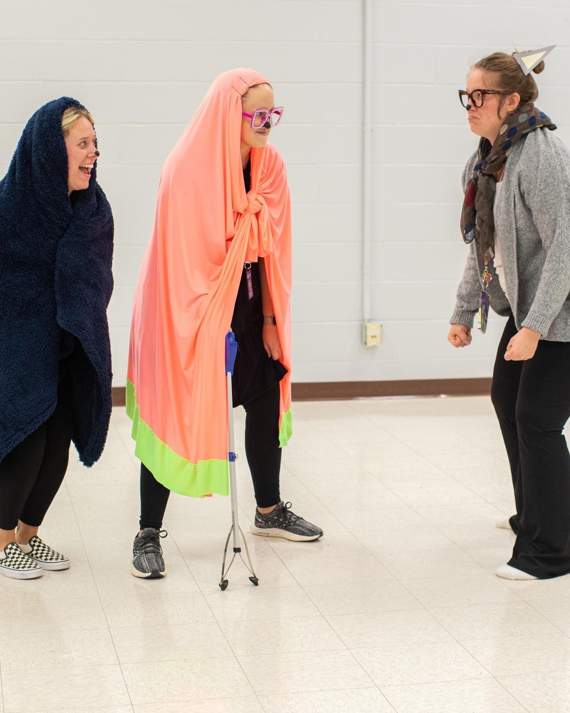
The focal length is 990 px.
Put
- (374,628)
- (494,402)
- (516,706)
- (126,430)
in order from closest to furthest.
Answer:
(516,706) < (374,628) < (494,402) < (126,430)

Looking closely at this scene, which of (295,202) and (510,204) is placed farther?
(295,202)

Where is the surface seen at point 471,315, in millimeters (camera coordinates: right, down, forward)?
(554, -122, 2933)

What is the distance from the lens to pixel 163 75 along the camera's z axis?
4684 millimetres

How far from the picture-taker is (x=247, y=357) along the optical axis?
278 cm

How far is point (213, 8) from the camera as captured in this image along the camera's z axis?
4.67 m

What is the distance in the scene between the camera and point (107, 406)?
263 cm

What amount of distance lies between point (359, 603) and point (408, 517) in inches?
28.7

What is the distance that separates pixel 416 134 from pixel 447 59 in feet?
1.28

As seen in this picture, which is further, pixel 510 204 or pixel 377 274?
pixel 377 274

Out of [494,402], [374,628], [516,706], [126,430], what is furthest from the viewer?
[126,430]

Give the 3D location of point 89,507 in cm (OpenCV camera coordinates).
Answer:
(-65, 50, 330)

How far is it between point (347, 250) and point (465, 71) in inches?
41.3

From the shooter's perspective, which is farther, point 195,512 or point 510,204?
point 195,512

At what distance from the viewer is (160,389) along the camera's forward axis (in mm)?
2597

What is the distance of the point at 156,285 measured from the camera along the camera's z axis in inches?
103

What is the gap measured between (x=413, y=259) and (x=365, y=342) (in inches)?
19.1

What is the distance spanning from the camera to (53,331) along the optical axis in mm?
2541

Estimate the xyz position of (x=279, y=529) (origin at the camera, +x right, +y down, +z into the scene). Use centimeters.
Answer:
(-2, 52, 302)

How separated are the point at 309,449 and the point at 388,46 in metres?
2.08

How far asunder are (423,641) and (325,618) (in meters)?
0.26

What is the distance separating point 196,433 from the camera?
8.46 ft

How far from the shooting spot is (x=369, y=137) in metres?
4.87
